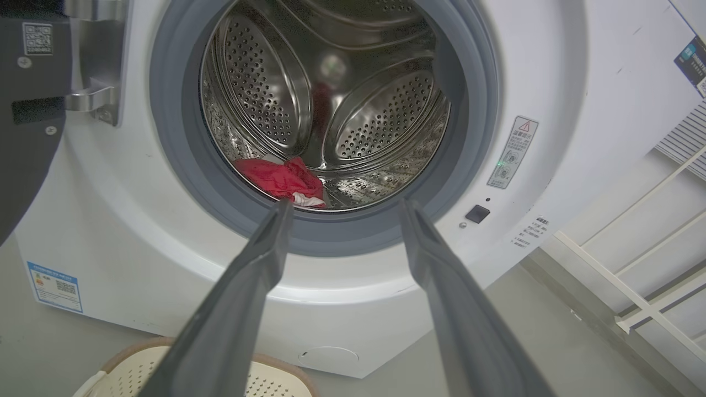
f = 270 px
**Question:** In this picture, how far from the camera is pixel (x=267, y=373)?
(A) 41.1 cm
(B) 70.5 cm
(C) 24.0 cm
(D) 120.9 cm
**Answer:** A

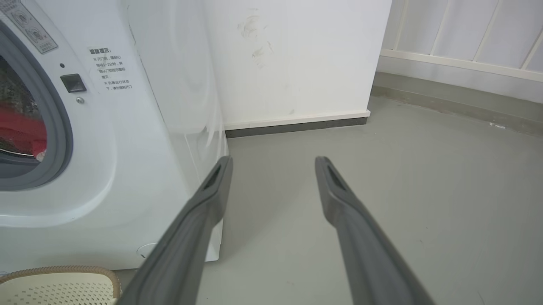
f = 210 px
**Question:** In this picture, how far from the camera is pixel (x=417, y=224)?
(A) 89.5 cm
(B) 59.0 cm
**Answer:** B

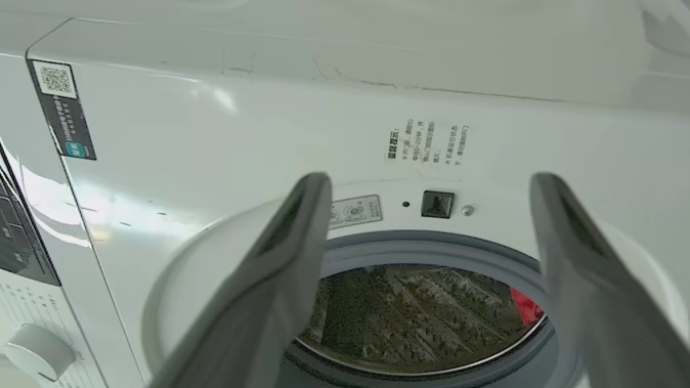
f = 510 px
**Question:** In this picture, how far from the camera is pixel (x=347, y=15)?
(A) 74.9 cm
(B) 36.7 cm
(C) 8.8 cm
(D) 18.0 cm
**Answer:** B

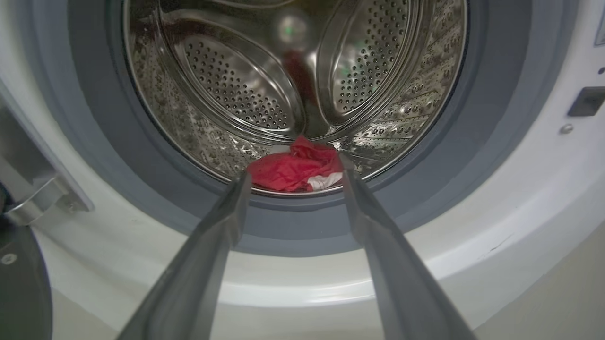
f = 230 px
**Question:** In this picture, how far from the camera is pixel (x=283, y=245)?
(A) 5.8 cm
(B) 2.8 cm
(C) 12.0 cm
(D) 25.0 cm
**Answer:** D

